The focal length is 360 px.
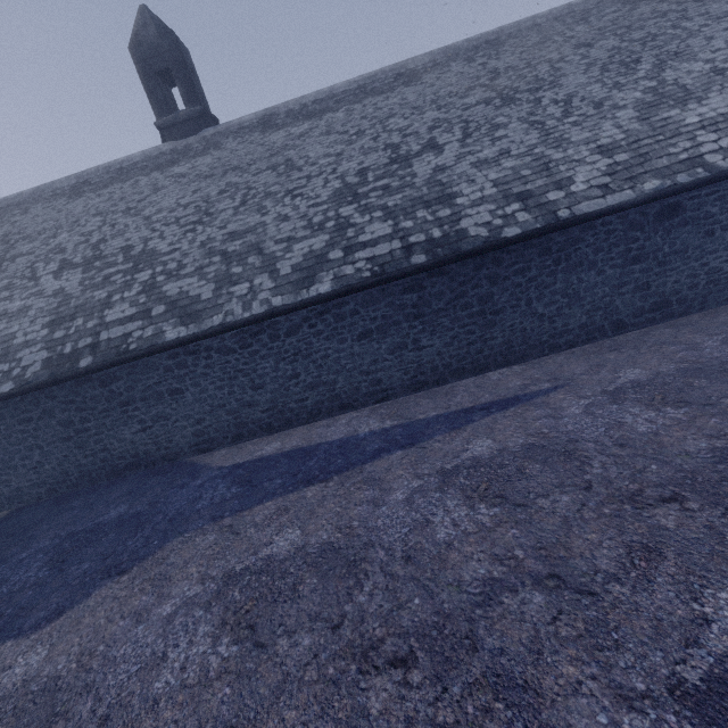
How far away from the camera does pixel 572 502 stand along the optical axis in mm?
4344

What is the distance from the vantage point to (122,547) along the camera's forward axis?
20.5ft

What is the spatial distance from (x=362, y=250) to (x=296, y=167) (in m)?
4.51

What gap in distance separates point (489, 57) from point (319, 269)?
31.9 ft

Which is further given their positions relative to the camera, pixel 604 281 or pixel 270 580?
pixel 604 281

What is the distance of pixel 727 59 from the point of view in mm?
9055

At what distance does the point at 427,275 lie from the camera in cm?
805

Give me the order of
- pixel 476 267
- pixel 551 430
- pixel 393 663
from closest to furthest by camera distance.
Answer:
pixel 393 663 → pixel 551 430 → pixel 476 267

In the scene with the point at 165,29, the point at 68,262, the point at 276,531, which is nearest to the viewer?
the point at 276,531

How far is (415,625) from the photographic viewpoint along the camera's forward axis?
11.5 feet

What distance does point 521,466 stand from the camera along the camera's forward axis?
5.20 meters

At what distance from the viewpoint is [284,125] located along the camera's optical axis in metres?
12.4

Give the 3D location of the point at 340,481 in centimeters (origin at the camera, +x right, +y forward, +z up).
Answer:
(-40, 619, -200)

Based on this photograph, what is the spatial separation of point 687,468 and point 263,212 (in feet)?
33.7

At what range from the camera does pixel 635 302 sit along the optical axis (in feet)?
27.2

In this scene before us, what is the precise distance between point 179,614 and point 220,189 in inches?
430

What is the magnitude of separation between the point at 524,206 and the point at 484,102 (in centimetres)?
457

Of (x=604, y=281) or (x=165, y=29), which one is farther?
(x=165, y=29)

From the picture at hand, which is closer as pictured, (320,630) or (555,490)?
(320,630)

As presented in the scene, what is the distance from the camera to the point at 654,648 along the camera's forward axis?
2797mm

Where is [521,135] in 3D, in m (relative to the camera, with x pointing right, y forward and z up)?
(3.98, 9.20, 5.76)

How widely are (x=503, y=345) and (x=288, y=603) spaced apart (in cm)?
679

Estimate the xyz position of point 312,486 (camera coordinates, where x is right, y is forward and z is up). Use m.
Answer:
(-0.90, 6.32, -2.12)
